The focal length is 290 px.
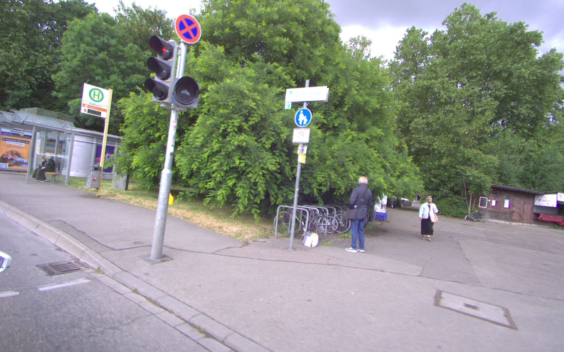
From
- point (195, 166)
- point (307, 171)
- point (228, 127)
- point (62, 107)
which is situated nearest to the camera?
point (228, 127)

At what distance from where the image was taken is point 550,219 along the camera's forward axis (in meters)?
24.1

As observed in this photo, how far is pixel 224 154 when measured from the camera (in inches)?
306

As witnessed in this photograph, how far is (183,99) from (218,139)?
3.56m

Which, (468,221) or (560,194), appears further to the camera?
(560,194)

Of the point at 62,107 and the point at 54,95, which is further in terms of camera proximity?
the point at 62,107

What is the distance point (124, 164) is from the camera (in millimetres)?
11070

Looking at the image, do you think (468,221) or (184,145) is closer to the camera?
(184,145)

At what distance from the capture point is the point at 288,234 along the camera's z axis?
8.12 meters

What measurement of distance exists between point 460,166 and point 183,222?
2159 cm

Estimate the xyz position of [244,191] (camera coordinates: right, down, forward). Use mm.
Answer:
(-1040, 186, 7739)

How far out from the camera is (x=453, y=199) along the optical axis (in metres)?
23.3

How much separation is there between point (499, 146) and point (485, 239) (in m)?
15.3

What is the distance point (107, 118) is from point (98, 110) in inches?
13.5

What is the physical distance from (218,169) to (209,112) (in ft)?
7.62

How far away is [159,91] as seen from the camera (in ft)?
13.8

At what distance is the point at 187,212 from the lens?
28.4 feet

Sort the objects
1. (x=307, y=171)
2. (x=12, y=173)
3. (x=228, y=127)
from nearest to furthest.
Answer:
(x=228, y=127)
(x=307, y=171)
(x=12, y=173)

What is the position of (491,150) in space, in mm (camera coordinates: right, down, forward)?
(18575, -2916, 25909)

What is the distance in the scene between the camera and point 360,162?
31.1ft

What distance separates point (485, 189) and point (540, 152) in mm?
12375

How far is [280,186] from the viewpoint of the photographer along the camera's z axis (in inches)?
370

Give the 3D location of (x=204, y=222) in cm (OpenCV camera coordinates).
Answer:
(-212, 102, 786)
